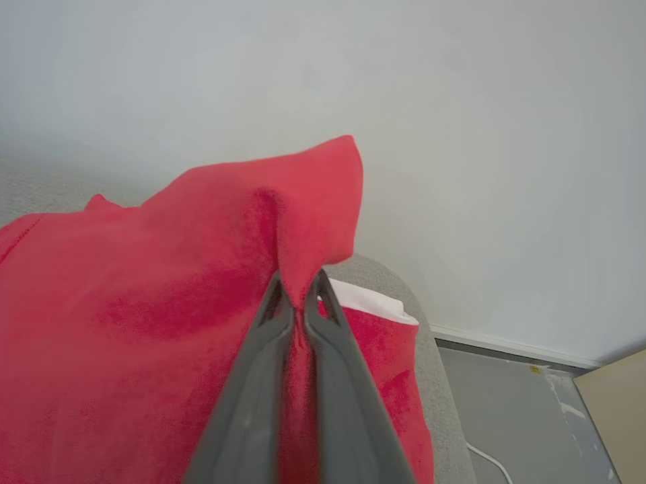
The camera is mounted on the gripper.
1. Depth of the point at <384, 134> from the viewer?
I'd say 39.8cm.
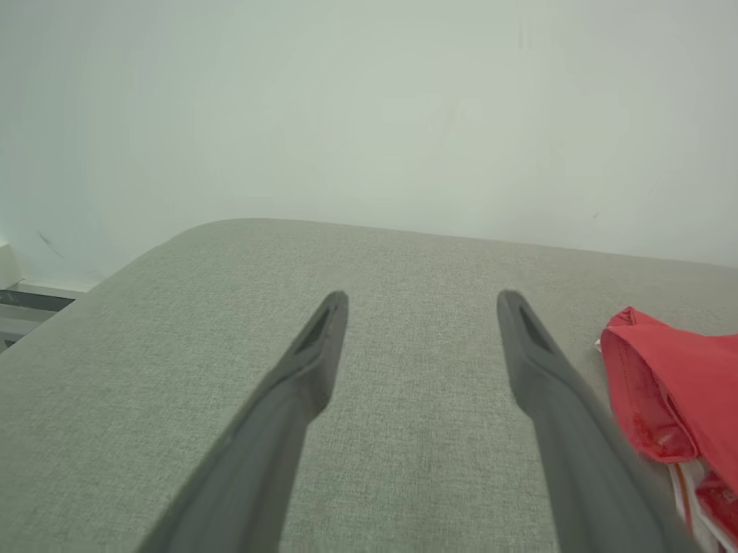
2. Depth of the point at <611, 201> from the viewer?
I'd say 58.1cm.
